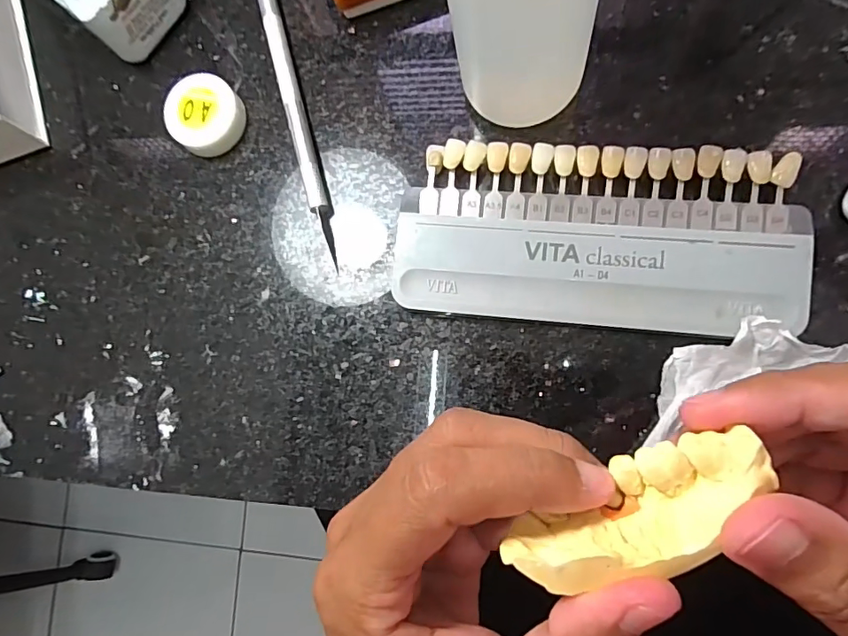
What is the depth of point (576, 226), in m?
0.183
